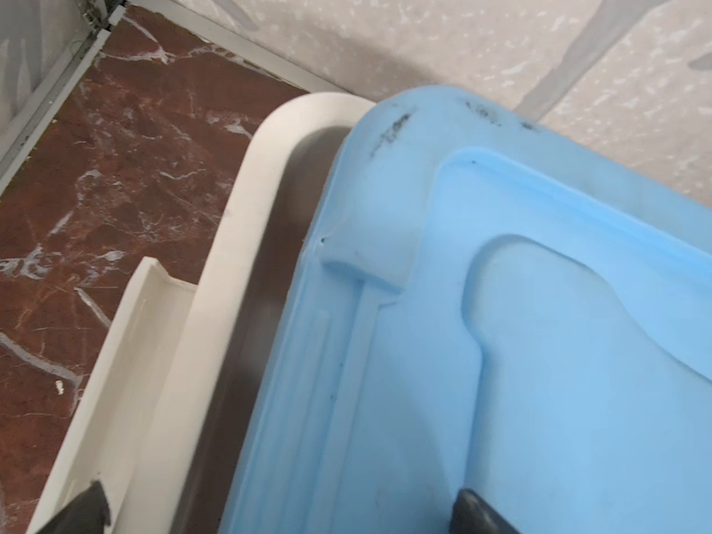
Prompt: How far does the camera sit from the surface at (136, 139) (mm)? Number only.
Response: 282

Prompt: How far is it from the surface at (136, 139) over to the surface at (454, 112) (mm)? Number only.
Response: 256

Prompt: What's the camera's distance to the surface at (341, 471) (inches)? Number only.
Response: 3.4

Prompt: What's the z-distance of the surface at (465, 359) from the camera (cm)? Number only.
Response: 11.4

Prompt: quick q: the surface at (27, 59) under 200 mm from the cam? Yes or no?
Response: no

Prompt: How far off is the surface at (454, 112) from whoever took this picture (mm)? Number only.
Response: 134

